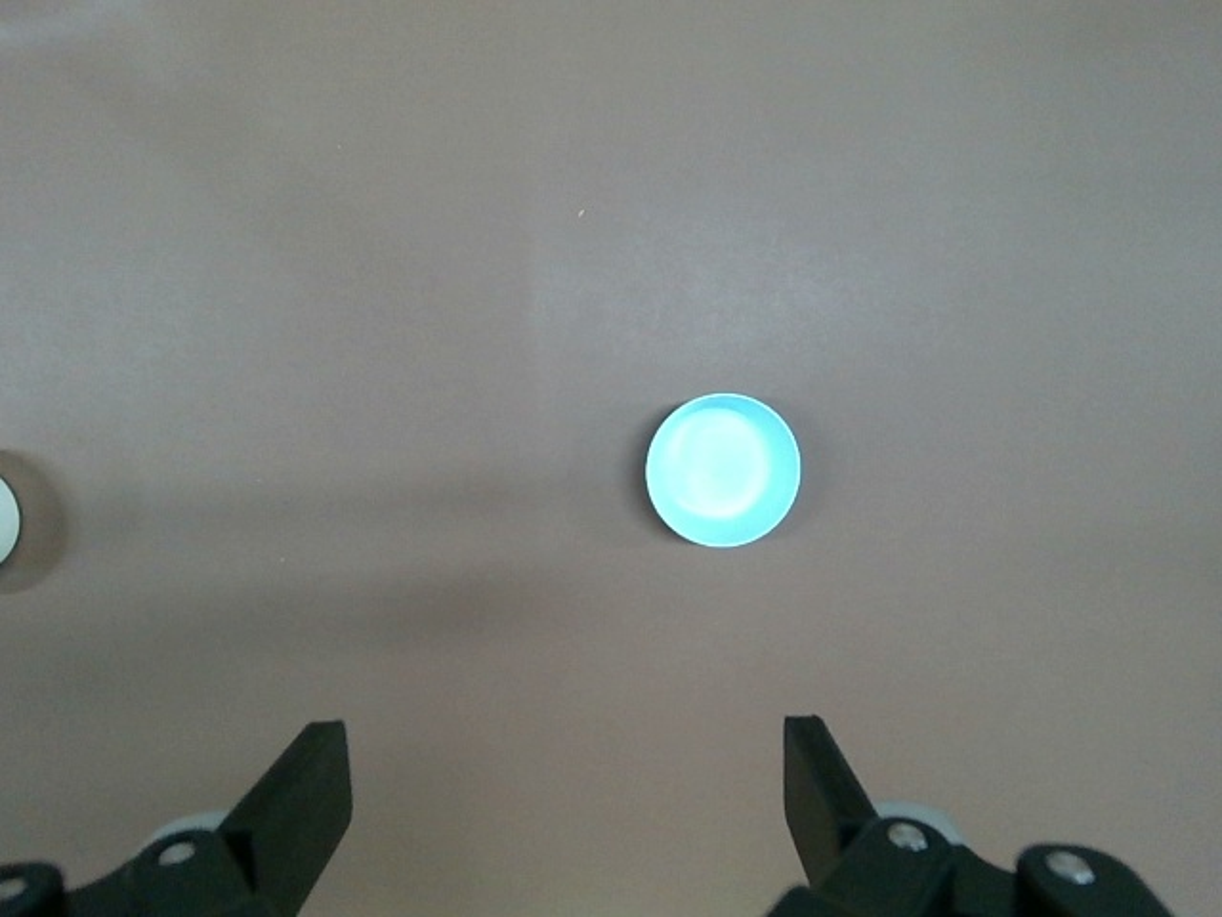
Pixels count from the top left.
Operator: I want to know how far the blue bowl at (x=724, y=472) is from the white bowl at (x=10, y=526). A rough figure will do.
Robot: 0.58 meters
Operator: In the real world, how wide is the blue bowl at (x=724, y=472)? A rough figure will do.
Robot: 0.12 meters
